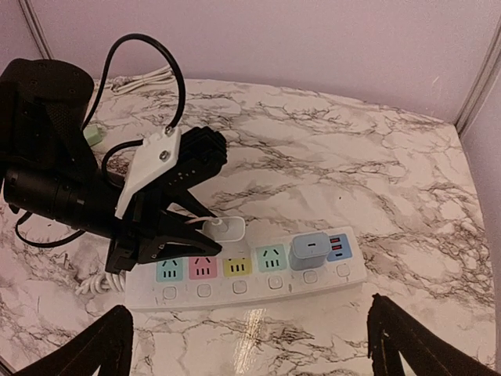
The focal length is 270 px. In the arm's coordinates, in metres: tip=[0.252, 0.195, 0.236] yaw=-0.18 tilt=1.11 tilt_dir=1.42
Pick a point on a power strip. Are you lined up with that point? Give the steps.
Power strip: at (192, 282)
Where the gripper would land if lowered straight down: (257, 350)
Offset right in the picture: about -0.073 m
Offset up in the picture: about 0.079 m
Picture right, in the arm's axes = (cos(yaw), sin(yaw)) = (cos(-0.18), sin(-0.18)) = (0.984, -0.179)
Picture up, in the arm's axes = (-sin(yaw), cos(yaw)) = (0.179, 0.984)
Move = offset right * picture right + offset up * picture up = -0.073 * (0.984, -0.179) + 0.079 * (0.179, 0.984) = (-0.058, 0.091) m
Target = tip + move = (0.252, 0.195) + (-0.058, 0.091) = (0.194, 0.286) m
Length of the move = sqrt((-0.058)^2 + 0.091^2) = 0.108 m
Lined up (within 0.02 m)? 0.108 >= 0.02, so no
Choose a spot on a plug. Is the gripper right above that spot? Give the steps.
Plug: at (310, 250)
Where the gripper would land if lowered straight down: (257, 350)
Offset right in the picture: about 0.062 m
Offset up in the picture: about 0.098 m
Picture right, in the arm's axes = (cos(yaw), sin(yaw)) = (cos(-0.18), sin(-0.18)) = (0.984, -0.179)
Picture up, in the arm's axes = (-sin(yaw), cos(yaw)) = (0.179, 0.984)
Move = offset right * picture right + offset up * picture up = 0.062 * (0.984, -0.179) + 0.098 * (0.179, 0.984) = (0.079, 0.085) m
Target = tip + move = (0.252, 0.195) + (0.079, 0.085) = (0.331, 0.280) m
Length of the move = sqrt(0.079^2 + 0.085^2) = 0.116 m
Lined up (within 0.02 m)? 0.116 >= 0.02, so no
